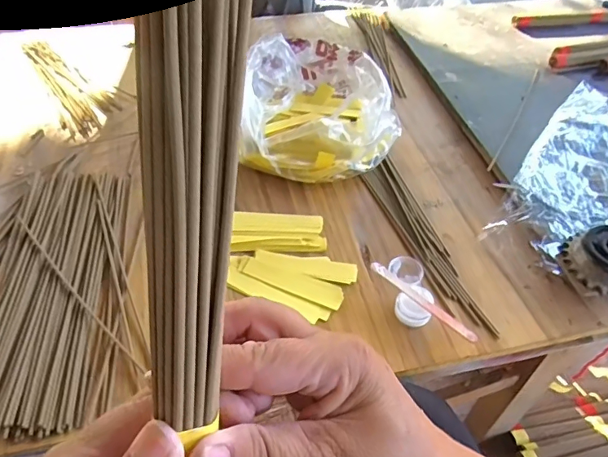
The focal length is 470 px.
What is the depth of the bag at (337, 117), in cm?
65.3
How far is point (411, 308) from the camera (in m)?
0.470
